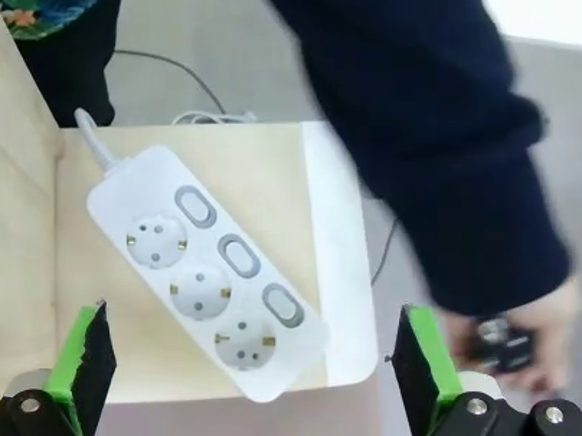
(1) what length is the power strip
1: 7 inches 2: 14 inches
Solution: 1: 7 inches
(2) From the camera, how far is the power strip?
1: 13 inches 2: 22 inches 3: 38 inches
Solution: 1: 13 inches
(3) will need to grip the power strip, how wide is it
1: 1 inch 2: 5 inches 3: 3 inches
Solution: 3: 3 inches
